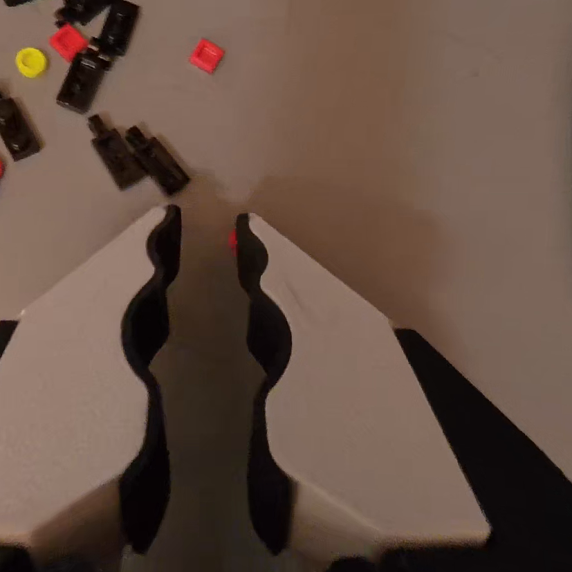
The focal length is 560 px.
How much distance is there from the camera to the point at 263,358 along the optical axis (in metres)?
0.112

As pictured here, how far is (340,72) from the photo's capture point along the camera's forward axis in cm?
18.1

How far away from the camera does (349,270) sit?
0.173 metres

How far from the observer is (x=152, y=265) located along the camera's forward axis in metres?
0.108

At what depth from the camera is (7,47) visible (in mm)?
147

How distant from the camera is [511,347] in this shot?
0.187m

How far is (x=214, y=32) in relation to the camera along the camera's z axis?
6.65 inches
